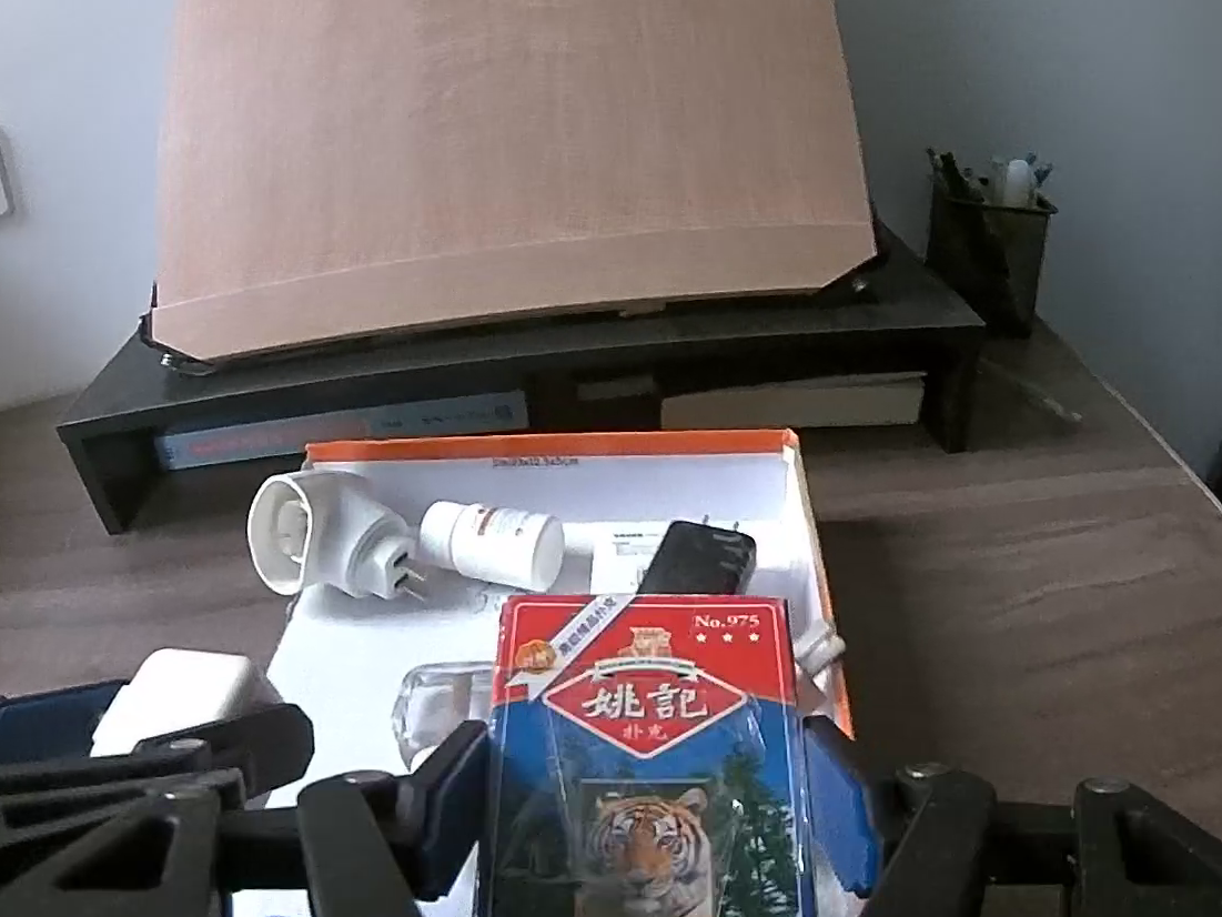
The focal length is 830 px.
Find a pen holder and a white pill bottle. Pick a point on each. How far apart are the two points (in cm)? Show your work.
Pen holder: at (982, 249), depth: about 48.4 cm
White pill bottle: at (490, 544), depth: about 33.2 cm
Offset in the image plane: about 34.1 cm
Depth offset = 48.4 - 33.2 = 15.2 cm
Total distance = sqrt(offset in the image plane^2 + depth offset^2) = sqrt(34.1^2 + 15.2^2) = 37.3 cm
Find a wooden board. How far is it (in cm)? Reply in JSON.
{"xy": [526, 98], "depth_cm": 37.9}
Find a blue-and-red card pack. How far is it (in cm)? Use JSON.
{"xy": [649, 795], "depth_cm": 12.7}
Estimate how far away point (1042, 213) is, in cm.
45.9
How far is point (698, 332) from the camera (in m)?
0.37
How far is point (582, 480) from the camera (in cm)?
36.8
